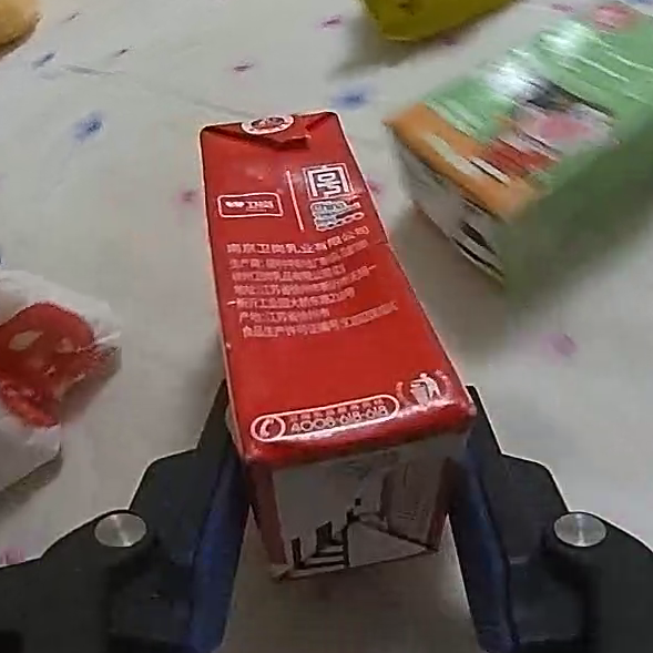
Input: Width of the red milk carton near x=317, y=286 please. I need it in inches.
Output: 1.2 inches
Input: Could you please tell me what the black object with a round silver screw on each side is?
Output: A gripper
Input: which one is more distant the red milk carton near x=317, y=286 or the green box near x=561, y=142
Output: the green box
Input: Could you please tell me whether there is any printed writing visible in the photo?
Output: Yes, there is.
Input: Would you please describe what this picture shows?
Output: A black gripper is positioned around a red drink carton with Chinese writing, on a pale surface with small coloured marks, with a green carton and a red-and-white item nearby.
